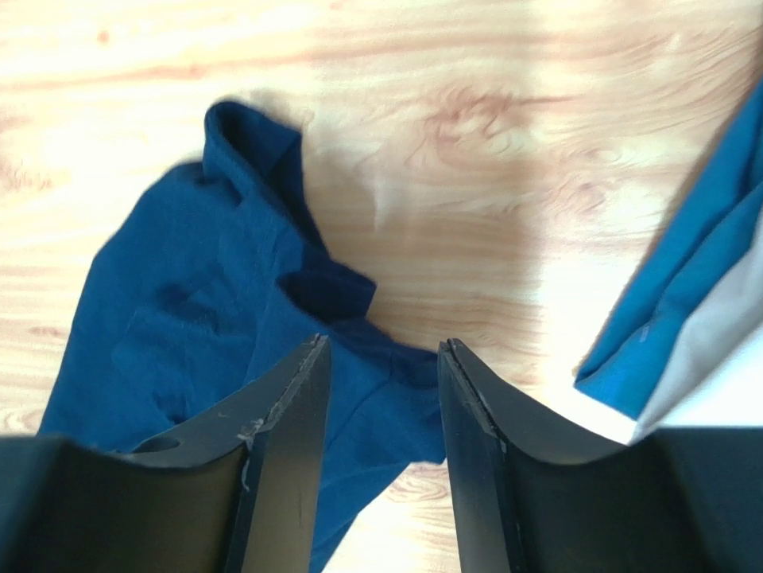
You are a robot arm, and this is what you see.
Prompt: In the wrist camera image, does the navy t-shirt near column 180, row 299 need to be moved right or left to be at the blue cloth near column 705, row 239?
Response: right

Prompt: camera-relative depth of the navy t-shirt near column 180, row 299 versus the blue cloth near column 705, row 239: farther or closer?
Response: farther

